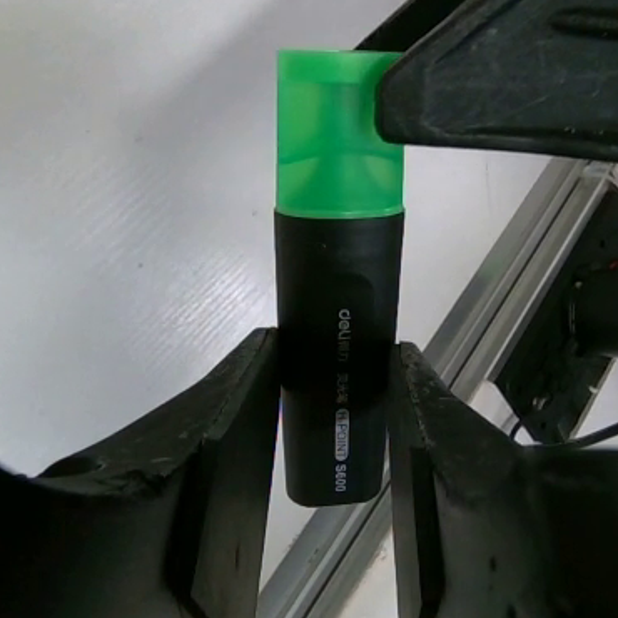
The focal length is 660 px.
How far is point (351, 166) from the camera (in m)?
0.13
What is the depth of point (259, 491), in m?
0.12
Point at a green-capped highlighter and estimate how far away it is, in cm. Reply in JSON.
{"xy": [338, 219], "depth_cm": 13.1}
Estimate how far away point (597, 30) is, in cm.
11.5
